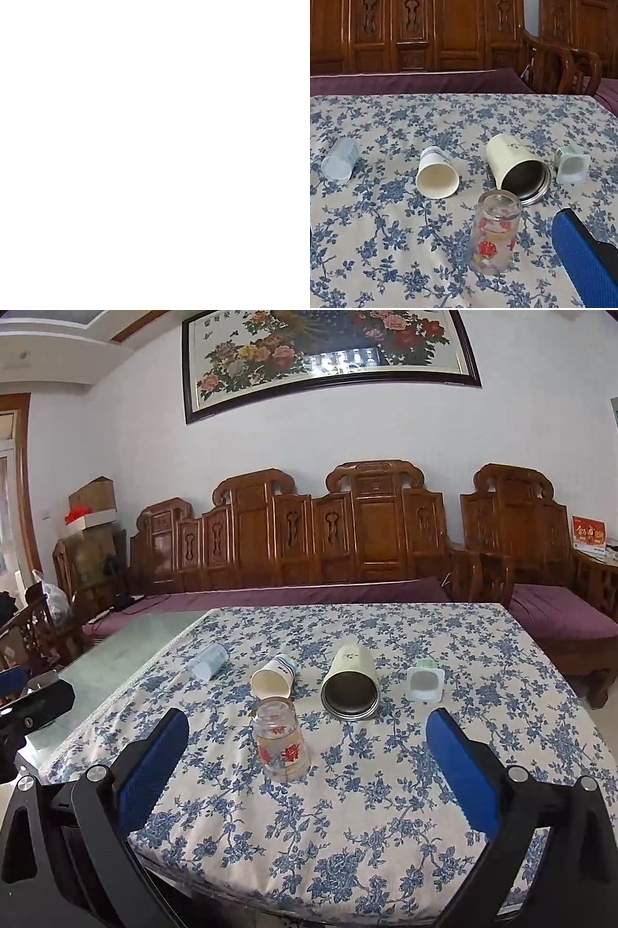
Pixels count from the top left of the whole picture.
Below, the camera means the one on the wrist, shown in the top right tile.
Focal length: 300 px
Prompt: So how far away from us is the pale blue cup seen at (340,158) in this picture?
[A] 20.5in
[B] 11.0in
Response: A

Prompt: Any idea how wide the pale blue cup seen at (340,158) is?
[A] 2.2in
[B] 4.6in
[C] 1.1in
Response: A

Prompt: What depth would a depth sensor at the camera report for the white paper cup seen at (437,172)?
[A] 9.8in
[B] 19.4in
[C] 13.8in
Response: B

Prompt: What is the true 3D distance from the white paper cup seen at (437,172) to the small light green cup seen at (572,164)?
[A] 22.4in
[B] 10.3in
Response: B

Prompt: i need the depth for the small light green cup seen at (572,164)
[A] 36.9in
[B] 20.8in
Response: B

